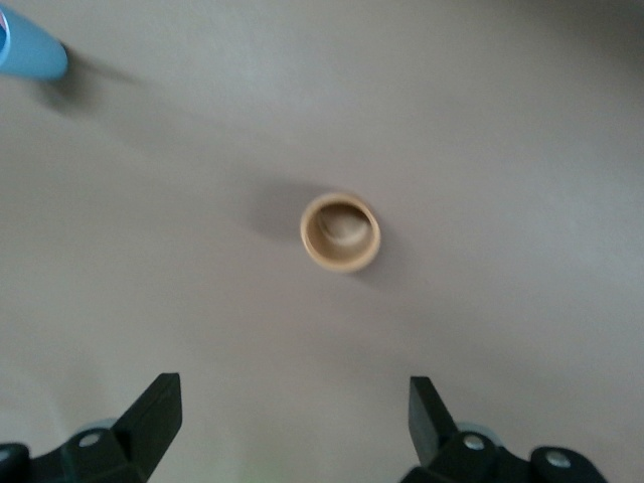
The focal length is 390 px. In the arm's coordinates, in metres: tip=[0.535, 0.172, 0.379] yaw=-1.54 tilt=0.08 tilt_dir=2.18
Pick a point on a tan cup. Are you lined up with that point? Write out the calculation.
Tan cup: pixel (338, 225)
Where the gripper would land: (329, 255)
Gap right in the image ≈ 0.009 m
Gap up in the image ≈ 0.025 m
Image right, in the arm's axes = (cos(yaw), sin(yaw)) = (cos(-1.54), sin(-1.54)) = (0.031, -1.000)
Image up, in the arm's axes = (-sin(yaw), cos(yaw)) = (1.000, 0.031)
Move = gap right × image right + gap up × image up = 0.009 × (0.031, -1.000) + 0.025 × (1.000, 0.031) = (0.025, -0.008) m
New position = tip + move = (0.535, 0.172) + (0.025, -0.008) = (0.560, 0.164) m
Length of the move = √(0.025² + (-0.008)²) = 0.026 m
Lined up (within 0.02 m)? 0.026 ≥ 0.02, so no
